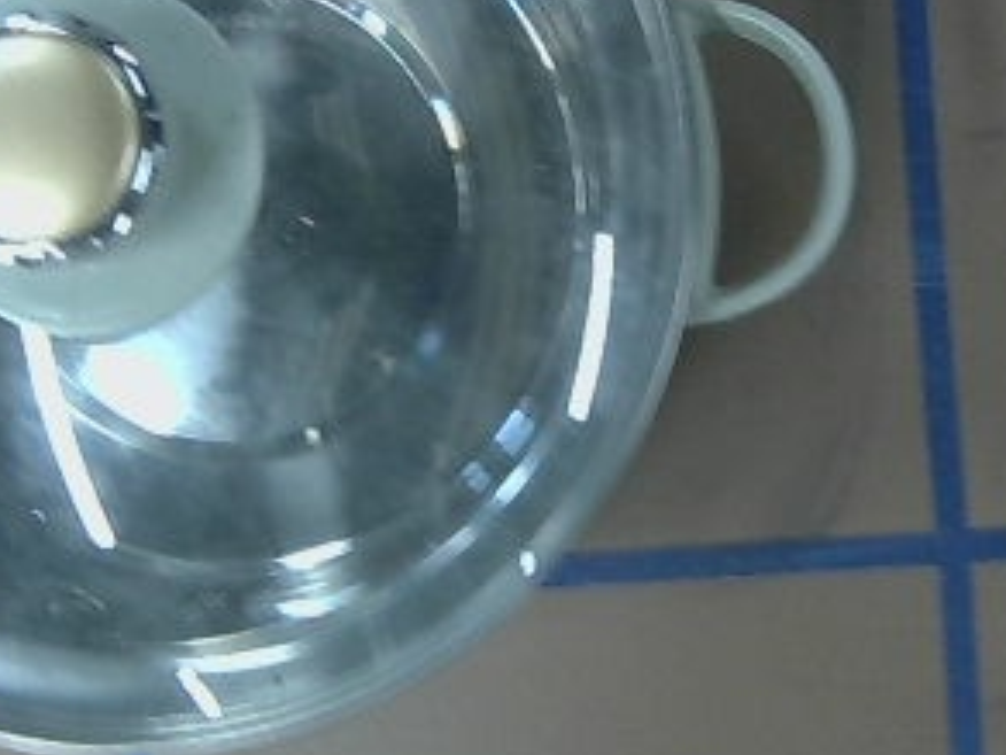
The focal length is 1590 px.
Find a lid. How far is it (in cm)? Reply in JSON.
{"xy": [136, 205], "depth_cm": 27.7}
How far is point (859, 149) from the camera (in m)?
0.47
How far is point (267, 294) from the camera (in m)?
0.40
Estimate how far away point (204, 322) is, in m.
0.40
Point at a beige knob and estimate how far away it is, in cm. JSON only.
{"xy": [36, 118], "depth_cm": 27.1}
